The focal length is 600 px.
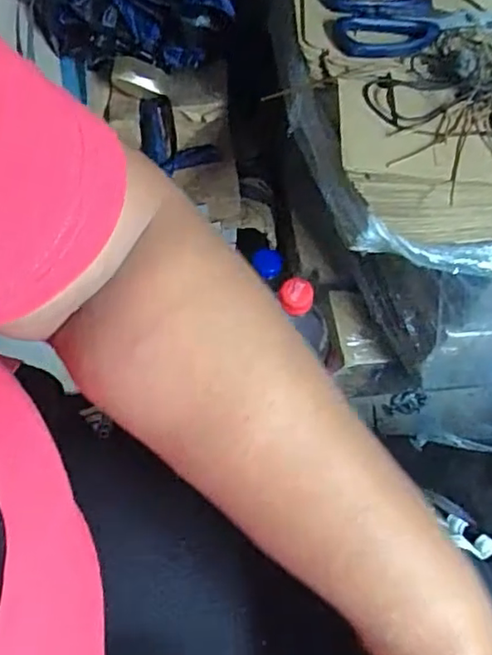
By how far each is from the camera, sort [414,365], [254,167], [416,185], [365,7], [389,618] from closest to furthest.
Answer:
[389,618], [416,185], [365,7], [414,365], [254,167]

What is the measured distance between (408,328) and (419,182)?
0.189m

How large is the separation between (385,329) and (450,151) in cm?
24.0

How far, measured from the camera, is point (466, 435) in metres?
0.538

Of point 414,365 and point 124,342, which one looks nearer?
point 124,342

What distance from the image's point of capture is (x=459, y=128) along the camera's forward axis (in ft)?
1.317

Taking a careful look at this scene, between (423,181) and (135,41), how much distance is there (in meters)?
0.313

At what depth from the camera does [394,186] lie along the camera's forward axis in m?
0.390

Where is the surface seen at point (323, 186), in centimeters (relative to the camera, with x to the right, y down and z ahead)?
(5.6, -10.1, 42.5)

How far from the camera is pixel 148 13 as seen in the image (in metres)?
0.514

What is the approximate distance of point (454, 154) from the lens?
1.287 feet

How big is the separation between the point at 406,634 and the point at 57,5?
51.3 cm

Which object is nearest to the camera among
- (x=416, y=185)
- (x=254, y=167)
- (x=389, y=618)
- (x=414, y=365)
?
(x=389, y=618)

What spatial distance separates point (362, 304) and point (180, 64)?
0.985ft

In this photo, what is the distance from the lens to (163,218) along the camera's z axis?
223 millimetres

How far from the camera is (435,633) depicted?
0.689 feet

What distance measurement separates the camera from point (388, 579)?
21.3 centimetres

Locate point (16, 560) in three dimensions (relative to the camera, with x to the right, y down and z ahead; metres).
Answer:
(-0.070, 0.070, 0.183)

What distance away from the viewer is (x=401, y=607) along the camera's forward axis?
0.213 metres

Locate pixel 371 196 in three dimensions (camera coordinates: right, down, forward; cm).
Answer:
(8.2, -8.7, 39.3)

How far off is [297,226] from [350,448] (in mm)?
451

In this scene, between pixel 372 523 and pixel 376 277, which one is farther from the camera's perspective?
pixel 376 277

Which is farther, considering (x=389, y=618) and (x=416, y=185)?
(x=416, y=185)
